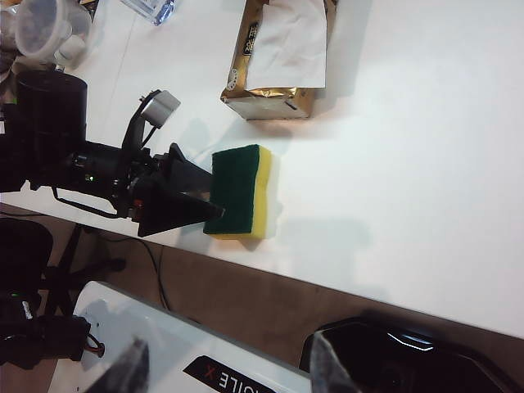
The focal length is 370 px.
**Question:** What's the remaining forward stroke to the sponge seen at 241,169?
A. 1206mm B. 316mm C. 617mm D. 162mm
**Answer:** B.

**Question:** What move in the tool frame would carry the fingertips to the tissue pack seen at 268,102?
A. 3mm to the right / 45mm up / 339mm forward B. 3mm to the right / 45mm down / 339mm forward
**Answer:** B.

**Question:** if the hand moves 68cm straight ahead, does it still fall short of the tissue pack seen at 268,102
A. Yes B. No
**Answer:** B.

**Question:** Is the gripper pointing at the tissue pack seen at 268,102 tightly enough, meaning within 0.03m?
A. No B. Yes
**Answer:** A.

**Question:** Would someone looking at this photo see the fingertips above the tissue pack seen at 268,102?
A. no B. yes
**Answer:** A.

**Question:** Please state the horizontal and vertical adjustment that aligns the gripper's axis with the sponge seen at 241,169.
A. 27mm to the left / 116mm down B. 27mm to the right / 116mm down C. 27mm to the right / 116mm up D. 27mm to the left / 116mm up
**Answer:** A.

